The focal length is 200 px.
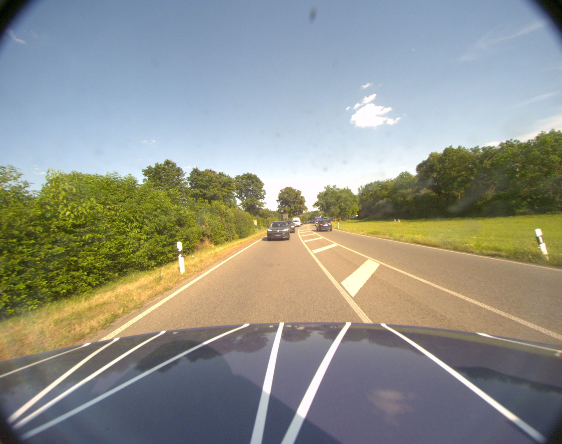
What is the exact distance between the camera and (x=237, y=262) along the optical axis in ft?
27.5

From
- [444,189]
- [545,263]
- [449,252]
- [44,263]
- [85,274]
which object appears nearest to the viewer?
[44,263]

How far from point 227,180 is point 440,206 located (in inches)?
2247

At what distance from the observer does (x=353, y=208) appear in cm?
7992

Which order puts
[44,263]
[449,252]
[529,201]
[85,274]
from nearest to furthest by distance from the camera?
1. [44,263]
2. [85,274]
3. [449,252]
4. [529,201]

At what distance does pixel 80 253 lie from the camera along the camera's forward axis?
512cm

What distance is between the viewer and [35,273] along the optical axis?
13.4 ft

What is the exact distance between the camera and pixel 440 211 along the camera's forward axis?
51.3 m

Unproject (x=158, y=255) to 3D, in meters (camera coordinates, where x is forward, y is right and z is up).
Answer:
(7.25, -4.54, -1.14)

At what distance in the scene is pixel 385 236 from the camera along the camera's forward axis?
50.6 ft

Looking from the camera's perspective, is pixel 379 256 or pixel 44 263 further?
pixel 379 256

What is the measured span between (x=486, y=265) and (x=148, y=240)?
11.4 m

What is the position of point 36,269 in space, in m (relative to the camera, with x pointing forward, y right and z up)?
(4.21, -5.23, -0.97)

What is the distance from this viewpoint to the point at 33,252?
4.23 metres

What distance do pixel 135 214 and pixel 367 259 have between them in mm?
8415

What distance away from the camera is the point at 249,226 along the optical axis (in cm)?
2348

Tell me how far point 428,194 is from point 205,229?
63852 millimetres

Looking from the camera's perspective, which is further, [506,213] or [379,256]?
[506,213]

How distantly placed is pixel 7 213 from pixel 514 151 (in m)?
54.0

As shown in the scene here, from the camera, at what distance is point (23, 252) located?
4.07m

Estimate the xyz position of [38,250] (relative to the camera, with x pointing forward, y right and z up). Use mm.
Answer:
(4209, -5189, -564)

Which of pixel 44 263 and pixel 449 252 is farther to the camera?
pixel 449 252

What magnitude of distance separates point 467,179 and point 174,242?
58583 millimetres
